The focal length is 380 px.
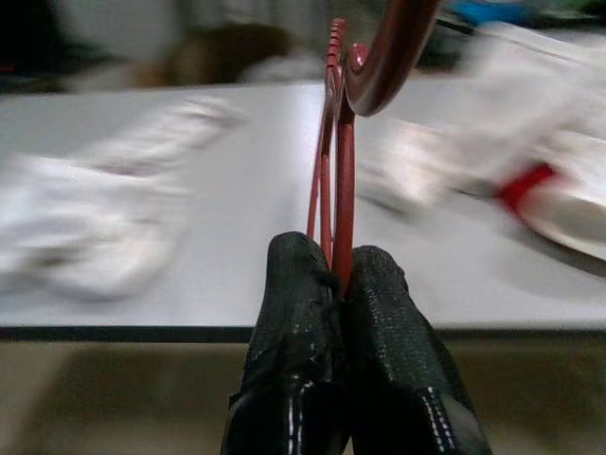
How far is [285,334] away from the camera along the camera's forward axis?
0.061m

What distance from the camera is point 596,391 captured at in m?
0.912

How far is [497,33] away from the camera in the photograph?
35.2 centimetres

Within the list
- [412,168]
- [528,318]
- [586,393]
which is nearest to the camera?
[528,318]

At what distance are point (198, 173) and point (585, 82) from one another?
383mm

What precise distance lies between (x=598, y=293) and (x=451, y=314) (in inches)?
3.85

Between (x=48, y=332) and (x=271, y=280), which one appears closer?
(x=271, y=280)

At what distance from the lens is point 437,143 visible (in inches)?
14.44

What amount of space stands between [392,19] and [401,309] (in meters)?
0.047

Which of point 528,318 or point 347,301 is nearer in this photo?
point 347,301

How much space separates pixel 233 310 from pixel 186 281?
4.9 cm

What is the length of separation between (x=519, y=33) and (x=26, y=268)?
17.43 inches

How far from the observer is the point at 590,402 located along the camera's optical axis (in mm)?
893

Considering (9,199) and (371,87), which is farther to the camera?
(9,199)

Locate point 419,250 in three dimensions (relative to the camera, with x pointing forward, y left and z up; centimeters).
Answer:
(29.2, -9.1, -1.8)

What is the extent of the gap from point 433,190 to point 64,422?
105.6 cm

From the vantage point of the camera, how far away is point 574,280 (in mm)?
254

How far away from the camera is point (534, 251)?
28.2 centimetres

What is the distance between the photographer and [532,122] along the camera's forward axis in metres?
0.324

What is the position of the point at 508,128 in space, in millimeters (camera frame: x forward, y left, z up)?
(333, -183, 87)

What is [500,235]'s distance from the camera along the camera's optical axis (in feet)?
0.989

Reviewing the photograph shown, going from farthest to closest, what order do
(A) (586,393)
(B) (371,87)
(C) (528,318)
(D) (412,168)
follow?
(A) (586,393) > (D) (412,168) > (C) (528,318) > (B) (371,87)

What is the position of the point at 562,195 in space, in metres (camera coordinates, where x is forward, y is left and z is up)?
(0.253, -0.175, 0.021)
